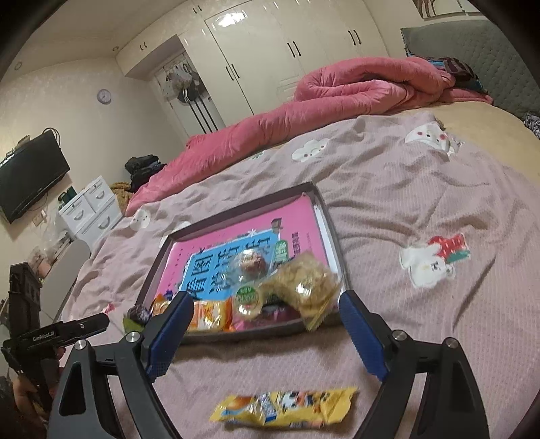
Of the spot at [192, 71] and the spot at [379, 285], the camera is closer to the spot at [379, 285].
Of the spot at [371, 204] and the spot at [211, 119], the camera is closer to the spot at [371, 204].
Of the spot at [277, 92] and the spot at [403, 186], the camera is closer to the spot at [403, 186].
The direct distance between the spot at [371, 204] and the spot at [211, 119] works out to 3.407 m.
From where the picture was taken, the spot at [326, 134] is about 0.456 m away.
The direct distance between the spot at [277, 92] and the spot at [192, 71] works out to 1.512 m.
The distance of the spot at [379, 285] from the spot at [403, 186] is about 0.165 m.
